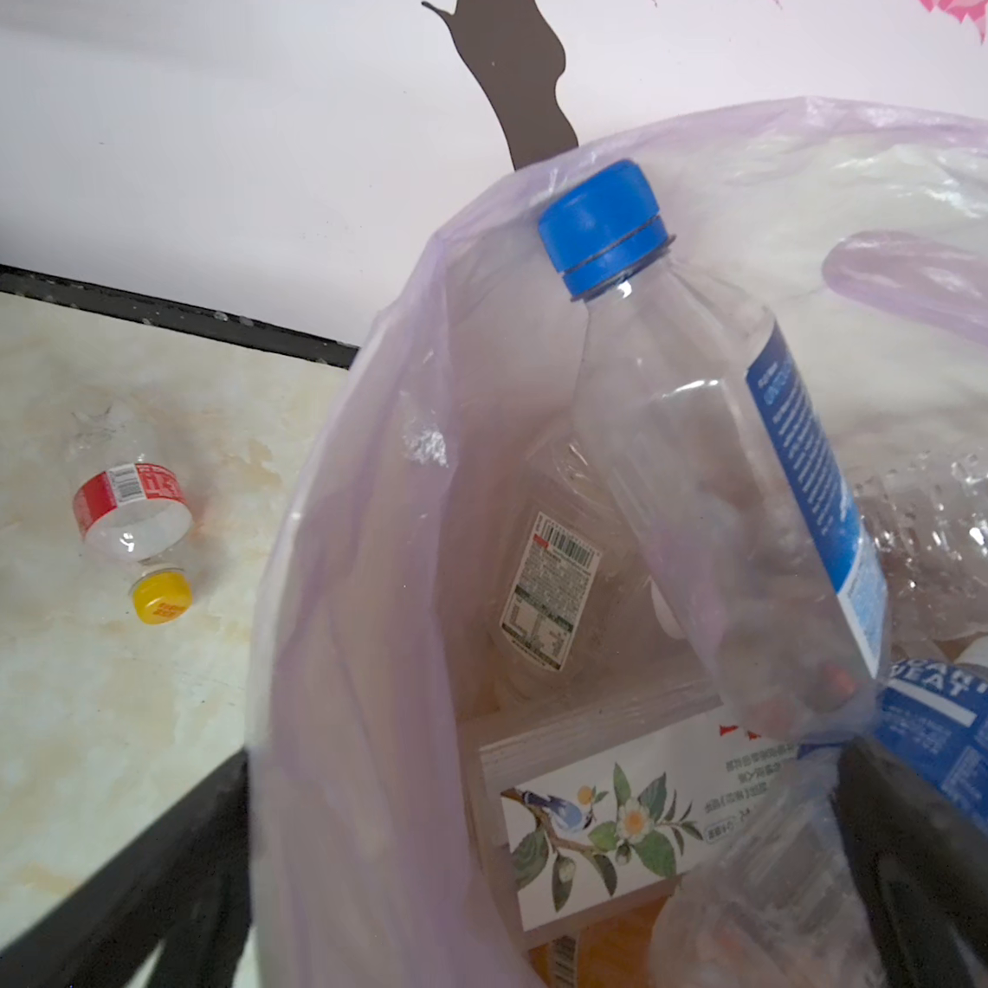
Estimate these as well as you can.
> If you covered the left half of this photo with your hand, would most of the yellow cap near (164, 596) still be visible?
No
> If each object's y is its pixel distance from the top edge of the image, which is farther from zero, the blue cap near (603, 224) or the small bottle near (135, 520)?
The small bottle
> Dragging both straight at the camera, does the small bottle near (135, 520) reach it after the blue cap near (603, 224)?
Yes
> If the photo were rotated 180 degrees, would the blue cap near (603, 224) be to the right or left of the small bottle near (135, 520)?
Left
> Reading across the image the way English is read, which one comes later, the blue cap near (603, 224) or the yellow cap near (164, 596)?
The blue cap
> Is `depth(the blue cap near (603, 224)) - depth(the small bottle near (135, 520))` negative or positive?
Negative
